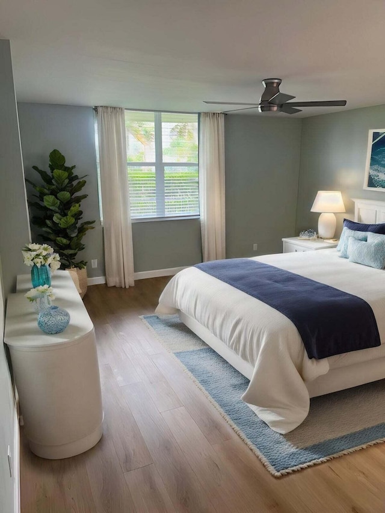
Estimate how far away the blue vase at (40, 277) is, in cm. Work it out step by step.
Edges: (34, 264), (34, 288)
True size: about 16.0 cm
Size in pixels = 288 - 264 = 24 px
Focal length: about 380 px
Depth = focal length * true size / size in pixels = 380 * 16.0 / 24 = 253.3 cm
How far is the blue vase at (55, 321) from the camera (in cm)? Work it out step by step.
Edges: (37, 319), (70, 319)
True size: about 18.2 cm
Size in pixels = 70 - 37 = 33 px
Depth = focal length * true size / size in pixels = 380 * 18.2 / 33 = 209.6 cm
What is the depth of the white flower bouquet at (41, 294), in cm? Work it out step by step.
Edges: (26, 297), (53, 292)
True size: about 16.1 cm
Size in pixels = sqrt((53 - 26)^2 + (297 - 292)^2) = 27 px
Depth = focal length * true size / size in pixels = 380 * 16.1 / 27 = 226.6 cm
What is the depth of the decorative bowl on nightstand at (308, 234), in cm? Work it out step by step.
Edges: (299, 234), (317, 235)
True size: about 26.8 cm
Size in pixels = sqrt((317 - 299)^2 + (235 - 234)^2) = 18 px
Depth = focal length * true size / size in pixels = 380 * 26.8 / 18 = 565.8 cm
